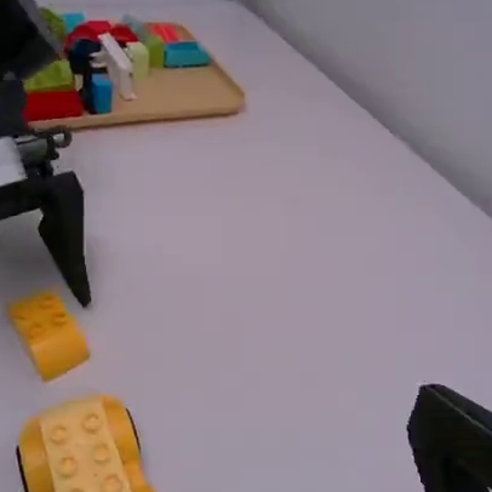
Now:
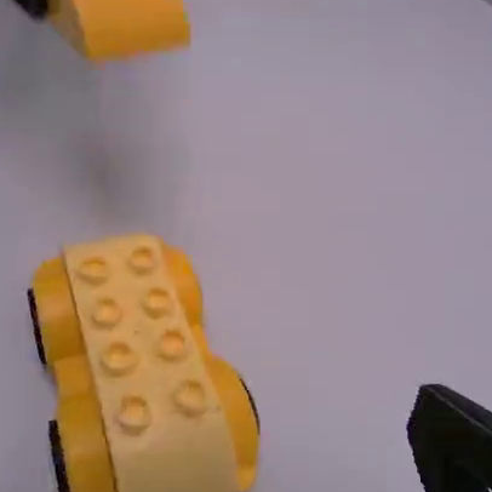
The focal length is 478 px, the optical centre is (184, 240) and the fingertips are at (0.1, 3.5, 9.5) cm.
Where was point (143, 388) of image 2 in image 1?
out of view
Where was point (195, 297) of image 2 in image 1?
[131, 440]
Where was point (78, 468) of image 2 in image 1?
out of view
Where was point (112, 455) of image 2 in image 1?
out of view
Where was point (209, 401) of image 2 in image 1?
out of view
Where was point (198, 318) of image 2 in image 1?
[135, 455]
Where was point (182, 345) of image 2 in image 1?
[118, 484]
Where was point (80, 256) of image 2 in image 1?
[50, 424]
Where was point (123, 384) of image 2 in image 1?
out of view
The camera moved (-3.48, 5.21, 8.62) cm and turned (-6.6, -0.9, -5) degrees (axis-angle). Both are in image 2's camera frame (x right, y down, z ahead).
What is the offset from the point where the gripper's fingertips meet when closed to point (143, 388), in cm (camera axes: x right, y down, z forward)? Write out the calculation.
In image 1: out of view, so can't triangulate
Depth by eye ≈ 13.2 cm
Right of the camera = (x − centre x) × depth ÷ focal length = (143 − 184) × 13.2 ÷ 478 = -1.1 cm
Down from the camera = (y − centre y) × depth ÷ focal length = (388 − 240) × 13.2 ÷ 478 = 4.1 cm
Offset = (right, down, depth) − fingertips = (-1.1, 4.1, 13.2) − (0.1, 3.5, 9.5) = (-1.2, 0.6, 3.7) cm
Is that point where the fingertips would close? no
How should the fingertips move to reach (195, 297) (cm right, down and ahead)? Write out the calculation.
In image 1: (131, 440)
Lens distortion: small
With the camera's turn undone = (131, 440) rotated by (6.6, 0.9, 5) degrees = (126, 373)
Disparity in y = 373 − 297 = 76 px
Pixels from centre = 373 − 240 = 133 px
Depth = (focal length × move down − pixels from centre × move ahead) ÷ disparity = (478 × 5.21 − 133 × 8.62) ÷ 76 = (2490.38 − 1146.46) ÷ 76 = 1343.92 ÷ 76 = 17.7 cm
Right of the camera = (x − centre x) × depth ÷ focal length = (195 − 184) × 17.7 ÷ 478 = 0.4 cm
Down from the camera = (y − centre y) × depth ÷ focal length = (297 − 240) × 17.7 ÷ 478 = 2.1 cm
Offset = (right, down, depth) − fingertips = (0.4, 2.1, 17.7) − (0.1, 3.5, 9.5) = (0.3, -1.4, 8.2) cm
Is that point where the fingertips would close? no
